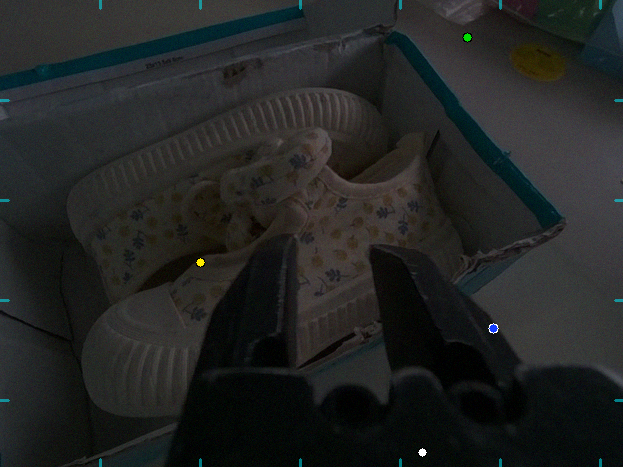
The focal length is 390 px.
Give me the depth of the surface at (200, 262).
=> 173 mm
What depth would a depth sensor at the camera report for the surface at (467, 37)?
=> 341 mm
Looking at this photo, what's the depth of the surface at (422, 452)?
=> 49 mm
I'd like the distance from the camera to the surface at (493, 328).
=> 67 mm
